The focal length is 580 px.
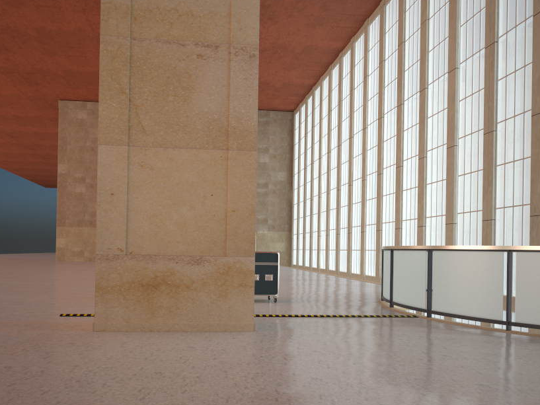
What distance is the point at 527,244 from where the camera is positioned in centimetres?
2092

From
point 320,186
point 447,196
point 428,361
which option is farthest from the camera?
point 320,186

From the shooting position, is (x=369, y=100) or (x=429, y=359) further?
(x=369, y=100)

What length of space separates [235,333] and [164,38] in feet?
19.0

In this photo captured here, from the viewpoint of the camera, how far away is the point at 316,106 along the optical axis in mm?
56261

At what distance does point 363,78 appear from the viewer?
4154 cm

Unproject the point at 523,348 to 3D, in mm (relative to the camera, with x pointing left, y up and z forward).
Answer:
(-4291, -2476, 9821)

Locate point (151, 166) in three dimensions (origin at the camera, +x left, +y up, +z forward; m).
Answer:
(2.26, 0.69, 11.24)

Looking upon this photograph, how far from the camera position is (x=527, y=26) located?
2176cm

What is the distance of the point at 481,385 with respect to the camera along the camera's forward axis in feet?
22.8

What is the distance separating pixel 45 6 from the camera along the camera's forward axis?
39.2m

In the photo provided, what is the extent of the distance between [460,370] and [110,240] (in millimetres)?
6624

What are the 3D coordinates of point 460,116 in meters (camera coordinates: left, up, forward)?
(-8.50, 3.81, 26.61)

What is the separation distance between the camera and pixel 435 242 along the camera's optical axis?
93.6 feet

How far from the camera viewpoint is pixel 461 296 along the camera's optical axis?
13.1 m

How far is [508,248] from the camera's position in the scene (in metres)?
12.0

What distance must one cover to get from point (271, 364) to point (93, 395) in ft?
8.86

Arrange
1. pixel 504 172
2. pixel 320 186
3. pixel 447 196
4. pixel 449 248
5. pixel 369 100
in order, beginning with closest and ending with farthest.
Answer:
1. pixel 449 248
2. pixel 504 172
3. pixel 447 196
4. pixel 369 100
5. pixel 320 186

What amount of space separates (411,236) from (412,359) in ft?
77.3

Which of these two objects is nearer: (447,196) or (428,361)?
(428,361)

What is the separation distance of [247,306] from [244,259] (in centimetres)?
91

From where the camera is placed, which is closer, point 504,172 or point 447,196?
point 504,172

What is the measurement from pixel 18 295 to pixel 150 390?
1367 cm
